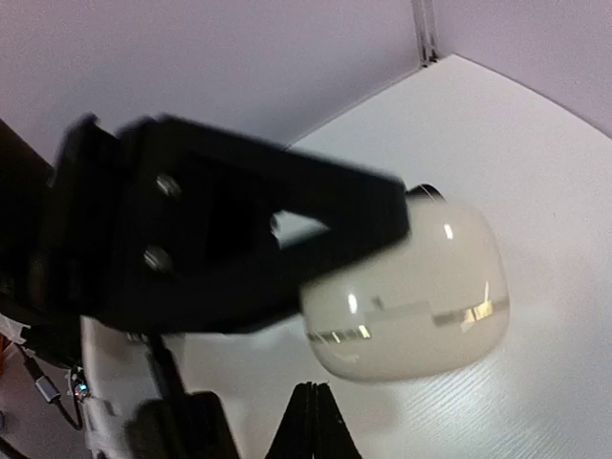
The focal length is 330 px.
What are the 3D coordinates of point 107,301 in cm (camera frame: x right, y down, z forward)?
(-5.4, 2.0, 7.5)

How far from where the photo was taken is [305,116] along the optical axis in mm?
574

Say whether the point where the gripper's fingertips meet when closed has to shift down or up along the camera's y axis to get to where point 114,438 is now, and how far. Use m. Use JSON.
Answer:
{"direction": "down", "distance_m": 0.018}

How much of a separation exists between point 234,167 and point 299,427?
6.7 centimetres

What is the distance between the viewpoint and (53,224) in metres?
0.075

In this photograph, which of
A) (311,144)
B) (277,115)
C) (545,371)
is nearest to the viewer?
(545,371)

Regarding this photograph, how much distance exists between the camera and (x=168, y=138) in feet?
0.279

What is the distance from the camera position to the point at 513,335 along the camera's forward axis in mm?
261

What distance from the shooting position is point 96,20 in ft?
0.984

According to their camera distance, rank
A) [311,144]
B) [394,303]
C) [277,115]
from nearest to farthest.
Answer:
[394,303] → [311,144] → [277,115]

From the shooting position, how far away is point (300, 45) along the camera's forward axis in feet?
1.568

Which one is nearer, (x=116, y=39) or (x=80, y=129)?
(x=80, y=129)

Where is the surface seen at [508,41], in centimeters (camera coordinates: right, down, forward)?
(33.4, -31.1, 40.9)

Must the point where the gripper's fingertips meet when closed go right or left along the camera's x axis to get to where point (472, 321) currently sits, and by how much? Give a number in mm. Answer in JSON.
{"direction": "right", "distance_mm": 34}

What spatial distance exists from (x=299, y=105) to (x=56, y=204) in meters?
0.527

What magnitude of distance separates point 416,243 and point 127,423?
0.109 metres

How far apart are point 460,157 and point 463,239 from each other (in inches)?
15.30

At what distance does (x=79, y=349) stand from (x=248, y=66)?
46.4 cm

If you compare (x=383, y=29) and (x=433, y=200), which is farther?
(x=383, y=29)

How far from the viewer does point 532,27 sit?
349 mm

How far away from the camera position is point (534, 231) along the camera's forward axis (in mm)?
309

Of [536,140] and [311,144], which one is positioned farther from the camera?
[311,144]

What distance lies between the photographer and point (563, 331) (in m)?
0.241

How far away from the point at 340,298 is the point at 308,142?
0.462 meters

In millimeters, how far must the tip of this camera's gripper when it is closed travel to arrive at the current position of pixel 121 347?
70

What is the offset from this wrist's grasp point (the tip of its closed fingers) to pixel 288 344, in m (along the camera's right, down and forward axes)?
(-0.022, 0.070, 0.238)

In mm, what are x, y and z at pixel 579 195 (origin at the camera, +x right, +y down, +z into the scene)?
(341, -41, 308)
